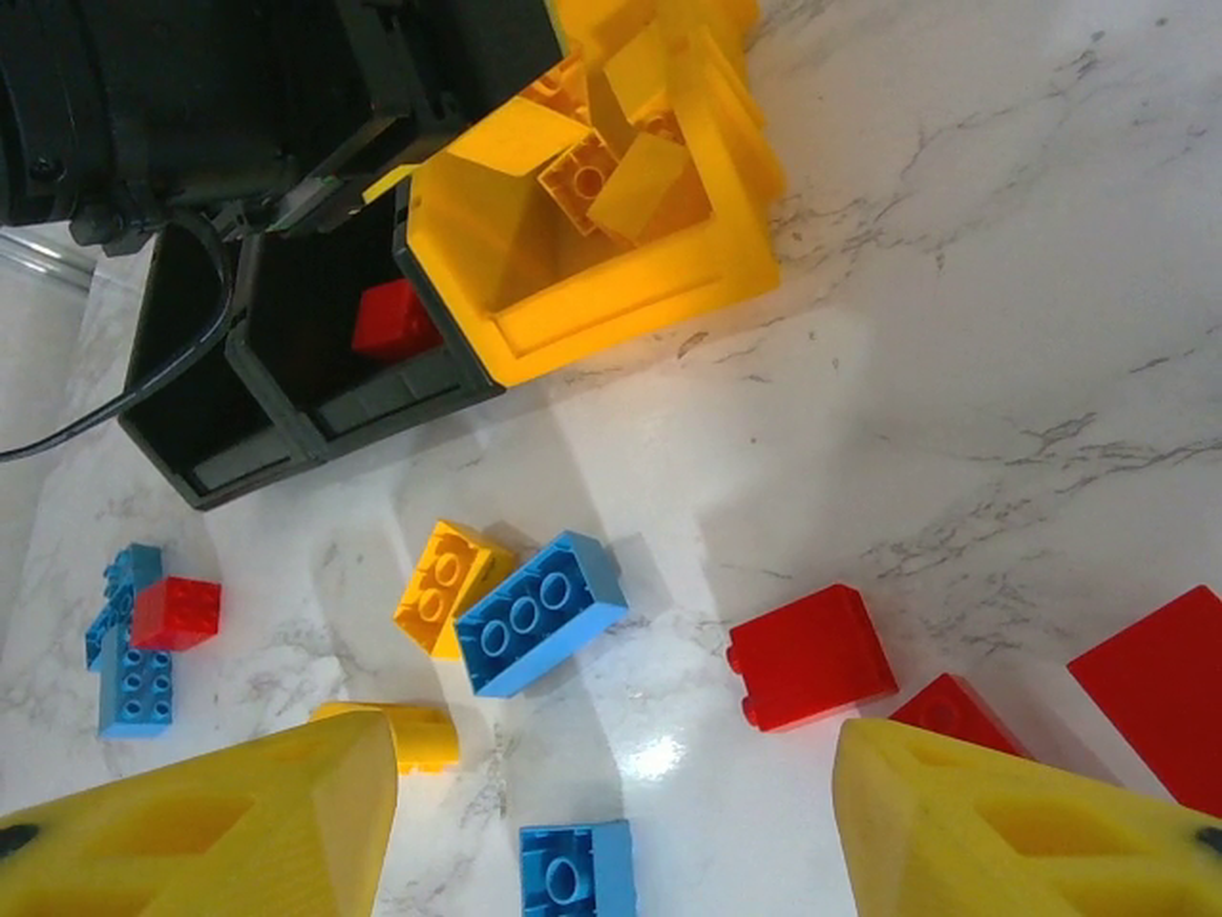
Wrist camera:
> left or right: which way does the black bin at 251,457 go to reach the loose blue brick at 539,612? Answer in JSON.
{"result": "right"}
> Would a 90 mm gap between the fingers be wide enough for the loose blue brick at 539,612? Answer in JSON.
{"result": true}
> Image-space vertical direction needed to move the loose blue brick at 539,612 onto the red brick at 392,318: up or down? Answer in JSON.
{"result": "up"}
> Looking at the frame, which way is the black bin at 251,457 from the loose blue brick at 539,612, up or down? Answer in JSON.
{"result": "up"}
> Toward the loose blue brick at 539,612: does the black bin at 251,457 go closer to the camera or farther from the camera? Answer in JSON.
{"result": "closer"}
